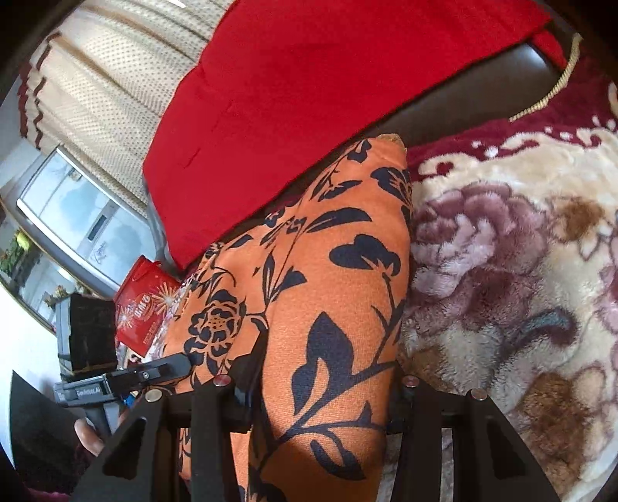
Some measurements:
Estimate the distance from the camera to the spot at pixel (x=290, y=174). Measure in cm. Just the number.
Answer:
36.7
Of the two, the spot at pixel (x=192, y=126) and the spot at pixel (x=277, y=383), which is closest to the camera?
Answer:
spot at pixel (x=277, y=383)
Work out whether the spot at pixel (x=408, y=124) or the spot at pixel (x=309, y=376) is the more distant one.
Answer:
spot at pixel (x=408, y=124)
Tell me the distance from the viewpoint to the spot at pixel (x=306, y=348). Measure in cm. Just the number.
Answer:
6.9
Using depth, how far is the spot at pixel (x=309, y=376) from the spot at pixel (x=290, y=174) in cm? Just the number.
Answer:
35.9
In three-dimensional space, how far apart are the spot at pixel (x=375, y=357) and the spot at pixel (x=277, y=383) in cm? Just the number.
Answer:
3.2
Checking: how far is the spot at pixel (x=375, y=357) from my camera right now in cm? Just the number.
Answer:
6.8
